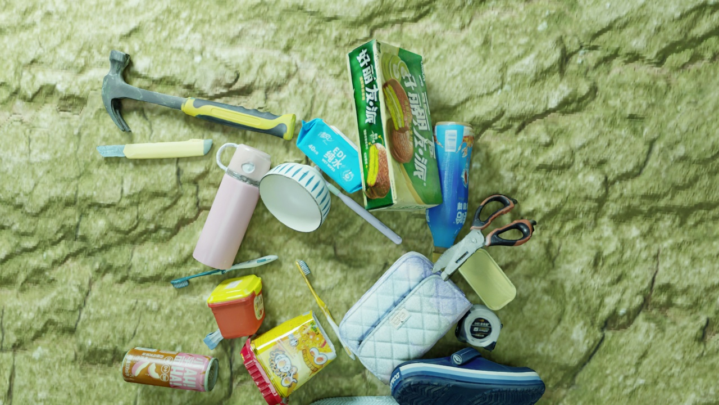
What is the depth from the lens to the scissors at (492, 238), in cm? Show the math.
Opposite edges: (508, 198), (444, 281)
True span parallel to the image plane: about 15.4 cm
Apparent span = sqrt((508 - 444)^2 + (281 - 198)^2) = 105 px
Focal length: about 520 px
Distance from the camera = focal length * true span / apparent span = 520 * 15.4 / 105 = 76.3 cm
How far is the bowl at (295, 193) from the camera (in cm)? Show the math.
Opposite edges: (260, 196), (330, 196)
True span parallel to the image plane: about 11.1 cm
Apparent span = 330 - 260 = 70 px
Distance from the camera = focal length * true span / apparent span = 520 * 11.1 / 70 = 82.5 cm
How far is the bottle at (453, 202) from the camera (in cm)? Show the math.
Opposite edges: (448, 121), (435, 261)
True span parallel to the image plane: about 21.9 cm
Apparent span = sqrt((448 - 435)^2 + (261 - 121)^2) = 141 px
Distance from the camera = focal length * true span / apparent span = 520 * 21.9 / 141 = 80.8 cm
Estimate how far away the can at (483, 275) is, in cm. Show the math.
Opposite edges: (470, 256), (507, 304)
True span parallel to the image plane: about 9.4 cm
Apparent span = sqrt((507 - 470)^2 + (304 - 256)^2) = 61 px
Distance from the camera = focal length * true span / apparent span = 520 * 9.4 / 61 = 80.1 cm
